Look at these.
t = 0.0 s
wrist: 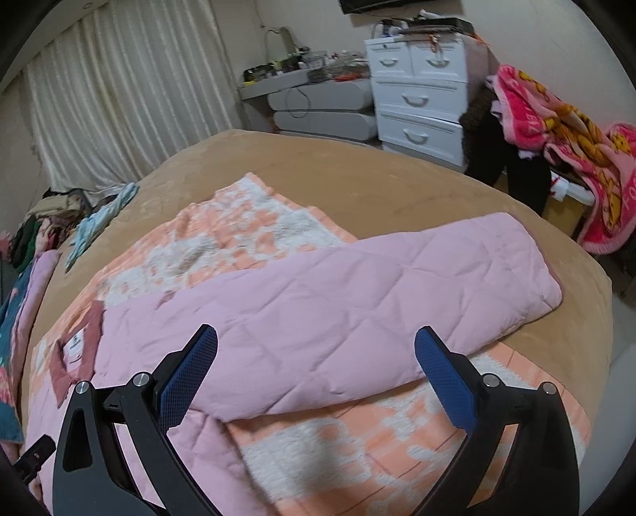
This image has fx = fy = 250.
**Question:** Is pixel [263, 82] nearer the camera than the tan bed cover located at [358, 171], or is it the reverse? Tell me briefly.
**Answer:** Going with the tan bed cover located at [358, 171].

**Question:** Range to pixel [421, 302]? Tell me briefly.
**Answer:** Looks like 0.19 metres.

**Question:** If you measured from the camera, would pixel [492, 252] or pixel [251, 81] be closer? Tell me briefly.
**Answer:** Should be pixel [492, 252].

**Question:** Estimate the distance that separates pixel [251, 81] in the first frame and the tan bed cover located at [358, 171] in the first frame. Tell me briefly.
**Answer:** Somewhere around 2.45 metres.

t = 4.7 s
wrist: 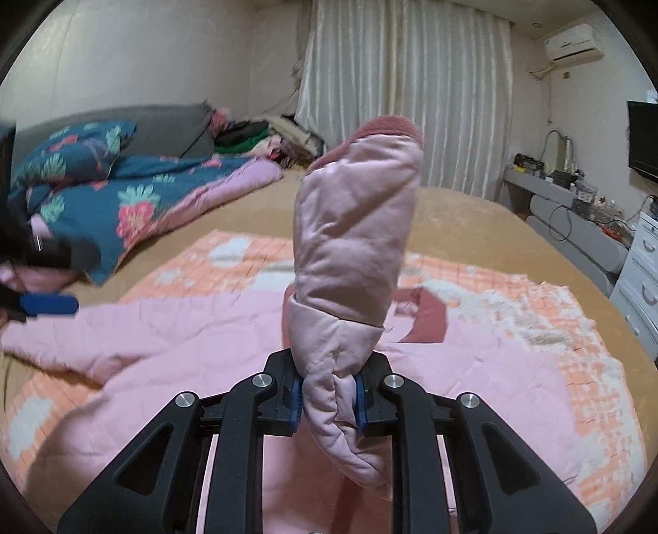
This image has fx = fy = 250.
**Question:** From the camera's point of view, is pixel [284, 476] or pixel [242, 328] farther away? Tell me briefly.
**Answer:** Probably pixel [242, 328].

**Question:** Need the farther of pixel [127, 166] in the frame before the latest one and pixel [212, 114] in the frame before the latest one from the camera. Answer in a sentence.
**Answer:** Pixel [212, 114] in the frame before the latest one, it's more distant.

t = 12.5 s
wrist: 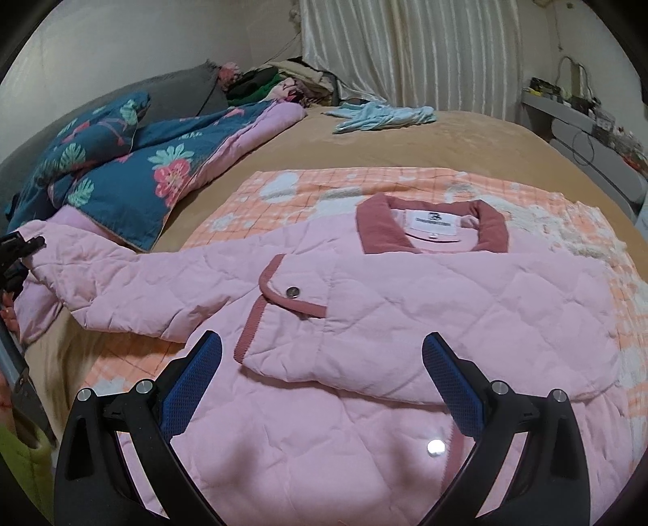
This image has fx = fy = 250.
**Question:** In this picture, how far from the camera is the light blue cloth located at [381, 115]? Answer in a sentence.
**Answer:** Its depth is about 0.89 metres.

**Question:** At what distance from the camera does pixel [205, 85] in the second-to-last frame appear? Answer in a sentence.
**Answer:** It's roughly 1.66 metres from the lens.

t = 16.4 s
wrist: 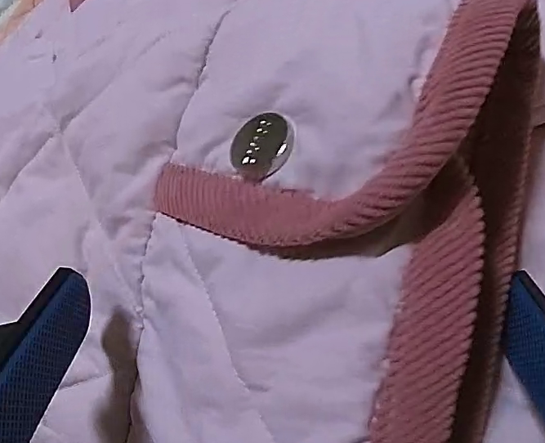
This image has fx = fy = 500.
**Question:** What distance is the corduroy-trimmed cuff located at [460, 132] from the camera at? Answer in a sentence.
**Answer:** The camera is 0.09 metres from the corduroy-trimmed cuff located at [460, 132].

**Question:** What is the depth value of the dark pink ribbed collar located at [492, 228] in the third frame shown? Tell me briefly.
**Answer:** About 0.30 metres from the camera.

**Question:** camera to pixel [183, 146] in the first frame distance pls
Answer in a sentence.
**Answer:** Its depth is about 2.06 metres.

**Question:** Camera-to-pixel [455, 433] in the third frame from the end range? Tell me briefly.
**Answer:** Maybe 0.05 metres.

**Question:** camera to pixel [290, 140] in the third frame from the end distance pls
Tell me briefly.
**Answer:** 1.92 metres from the camera.

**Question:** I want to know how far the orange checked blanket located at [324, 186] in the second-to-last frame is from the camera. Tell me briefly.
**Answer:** 0.51 metres.

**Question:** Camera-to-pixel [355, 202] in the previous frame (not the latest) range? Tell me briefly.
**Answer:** About 0.46 metres from the camera.

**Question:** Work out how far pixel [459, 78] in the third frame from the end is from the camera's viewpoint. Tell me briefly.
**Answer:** 1.70 metres from the camera.

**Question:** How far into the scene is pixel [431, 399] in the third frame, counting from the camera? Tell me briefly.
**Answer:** 0.16 metres or so.

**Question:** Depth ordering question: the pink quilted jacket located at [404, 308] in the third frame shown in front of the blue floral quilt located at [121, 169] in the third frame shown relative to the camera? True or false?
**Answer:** true

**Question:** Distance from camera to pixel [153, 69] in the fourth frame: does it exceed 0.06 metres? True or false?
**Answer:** true

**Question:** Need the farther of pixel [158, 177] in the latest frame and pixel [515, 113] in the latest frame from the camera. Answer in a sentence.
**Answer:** Pixel [158, 177] in the latest frame is the farther one.

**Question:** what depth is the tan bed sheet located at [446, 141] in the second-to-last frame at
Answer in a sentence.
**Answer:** It's roughly 0.69 metres from the lens.

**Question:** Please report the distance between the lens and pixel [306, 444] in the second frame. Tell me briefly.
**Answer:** About 0.18 metres.

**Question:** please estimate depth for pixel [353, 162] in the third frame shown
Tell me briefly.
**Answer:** 0.61 metres from the camera.

